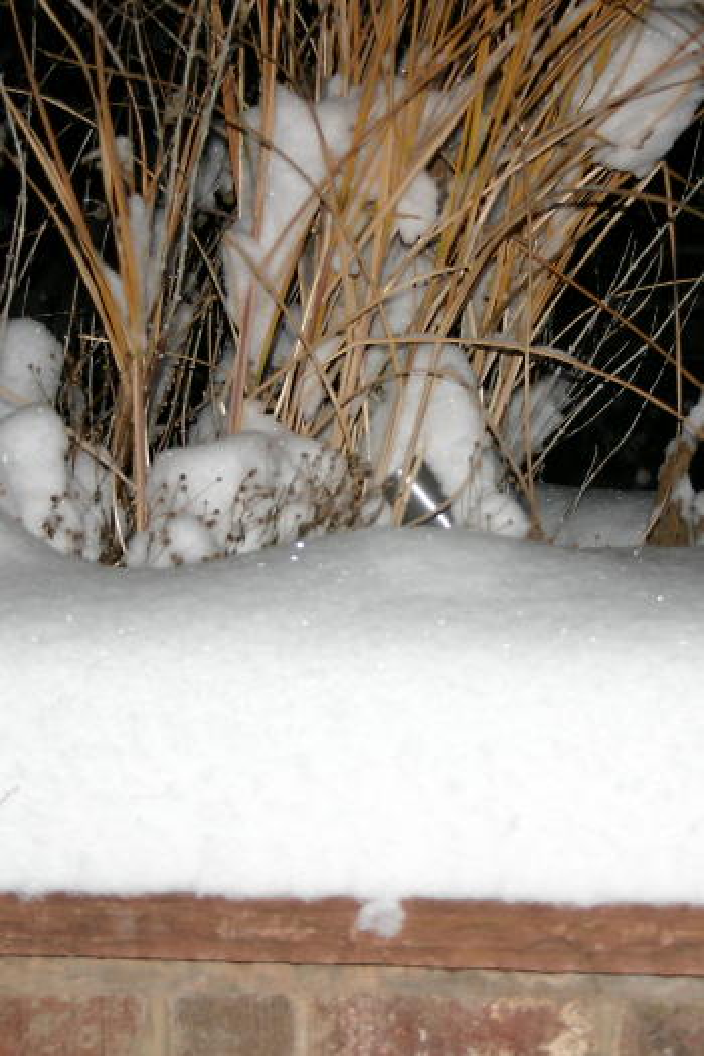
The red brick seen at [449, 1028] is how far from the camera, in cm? around 147 centimetres
